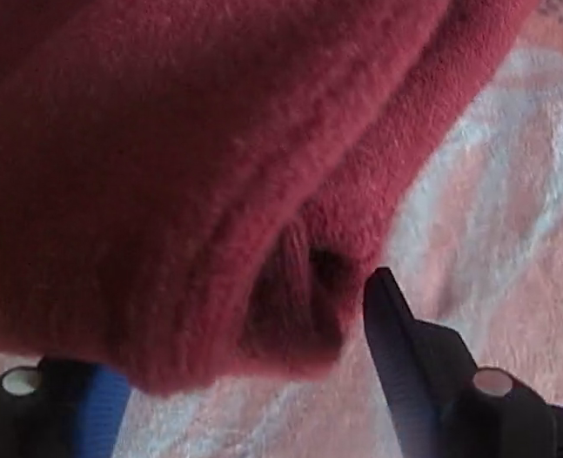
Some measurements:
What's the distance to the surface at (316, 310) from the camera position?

11.5cm, roughly.

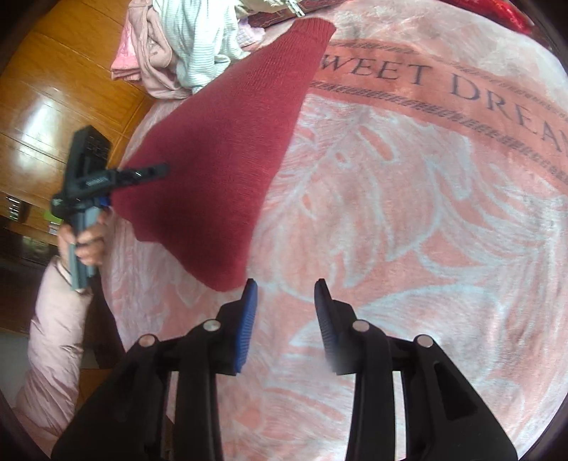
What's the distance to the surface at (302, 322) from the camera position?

16.3cm, roughly.

